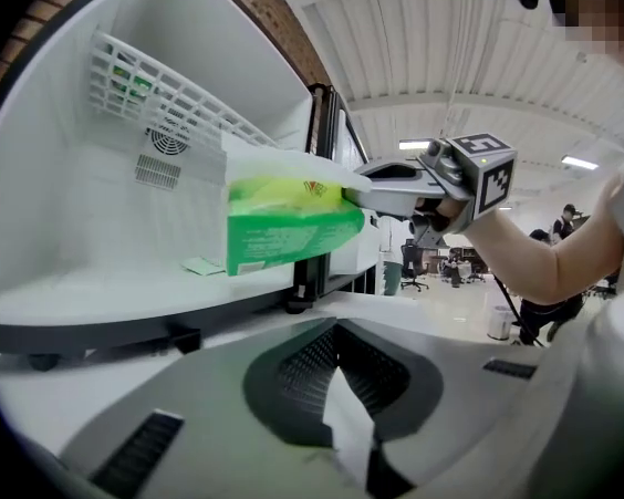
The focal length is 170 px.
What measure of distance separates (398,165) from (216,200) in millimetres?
386

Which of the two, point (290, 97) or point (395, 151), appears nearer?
point (290, 97)

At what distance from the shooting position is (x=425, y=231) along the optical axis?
183mm

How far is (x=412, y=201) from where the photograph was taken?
0.458 ft

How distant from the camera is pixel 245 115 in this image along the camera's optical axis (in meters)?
0.333

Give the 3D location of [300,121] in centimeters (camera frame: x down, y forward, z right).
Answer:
(-27.4, 30.1, -3.1)

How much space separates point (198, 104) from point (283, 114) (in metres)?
0.214

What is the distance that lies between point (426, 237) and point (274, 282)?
0.249m

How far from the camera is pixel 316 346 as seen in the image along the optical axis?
83 millimetres

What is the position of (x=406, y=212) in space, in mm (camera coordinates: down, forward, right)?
(-36, 149, 95)

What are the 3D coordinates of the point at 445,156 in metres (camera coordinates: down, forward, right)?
(-0.098, 0.128, 0.140)

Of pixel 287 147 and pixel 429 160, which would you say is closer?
pixel 429 160

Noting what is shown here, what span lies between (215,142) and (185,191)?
0.123m

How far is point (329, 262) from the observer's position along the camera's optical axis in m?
0.313

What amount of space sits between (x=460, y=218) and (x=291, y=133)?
0.344m

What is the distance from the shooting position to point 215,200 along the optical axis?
0.361m

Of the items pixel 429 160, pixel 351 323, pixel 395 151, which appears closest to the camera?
pixel 351 323

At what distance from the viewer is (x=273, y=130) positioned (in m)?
0.330

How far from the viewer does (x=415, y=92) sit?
1.328 meters

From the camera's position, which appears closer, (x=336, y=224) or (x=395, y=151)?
(x=336, y=224)

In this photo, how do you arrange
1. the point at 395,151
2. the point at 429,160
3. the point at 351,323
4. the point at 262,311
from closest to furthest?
1. the point at 351,323
2. the point at 429,160
3. the point at 262,311
4. the point at 395,151

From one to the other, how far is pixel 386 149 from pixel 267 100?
3.274m

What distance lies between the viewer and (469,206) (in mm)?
119
